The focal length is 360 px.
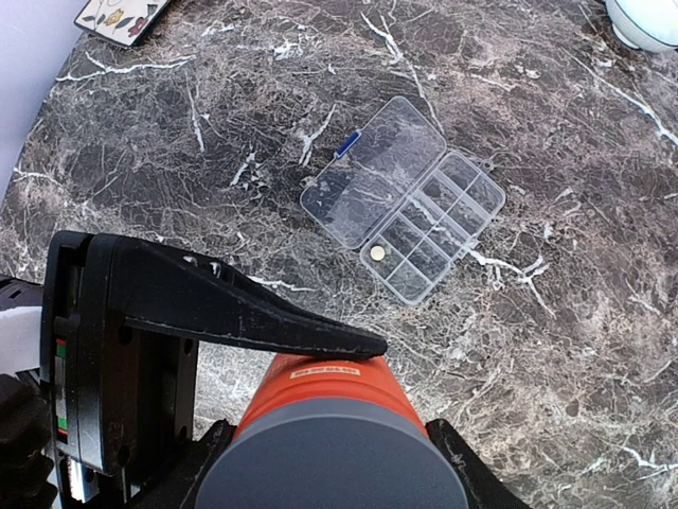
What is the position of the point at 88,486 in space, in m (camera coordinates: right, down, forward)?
(-0.077, 0.073, 0.082)

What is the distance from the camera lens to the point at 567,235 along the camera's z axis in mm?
283

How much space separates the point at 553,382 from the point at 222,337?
31.1 centimetres

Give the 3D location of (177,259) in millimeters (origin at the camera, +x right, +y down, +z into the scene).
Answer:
(-38, 1, 86)

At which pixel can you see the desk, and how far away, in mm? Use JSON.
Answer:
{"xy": [159, 138], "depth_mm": 367}

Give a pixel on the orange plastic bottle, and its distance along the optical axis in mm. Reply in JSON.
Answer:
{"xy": [318, 395], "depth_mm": 71}

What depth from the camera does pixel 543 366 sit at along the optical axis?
0.277m

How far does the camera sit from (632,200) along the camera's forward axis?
0.271 m

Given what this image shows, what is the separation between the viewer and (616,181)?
27.7cm

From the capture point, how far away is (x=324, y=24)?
0.344 metres

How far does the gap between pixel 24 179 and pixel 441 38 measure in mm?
602

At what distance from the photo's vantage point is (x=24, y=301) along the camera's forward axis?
9.8cm

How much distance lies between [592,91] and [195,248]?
447mm

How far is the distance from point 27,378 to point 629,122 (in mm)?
493

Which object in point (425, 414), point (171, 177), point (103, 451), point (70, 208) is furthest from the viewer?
point (70, 208)

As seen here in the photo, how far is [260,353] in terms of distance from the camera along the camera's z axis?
1.061 feet

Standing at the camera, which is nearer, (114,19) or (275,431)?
(275,431)

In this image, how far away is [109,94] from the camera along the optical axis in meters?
0.392

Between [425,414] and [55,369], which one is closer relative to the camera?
[55,369]

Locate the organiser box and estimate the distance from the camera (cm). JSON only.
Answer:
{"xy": [466, 196], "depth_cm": 30.1}
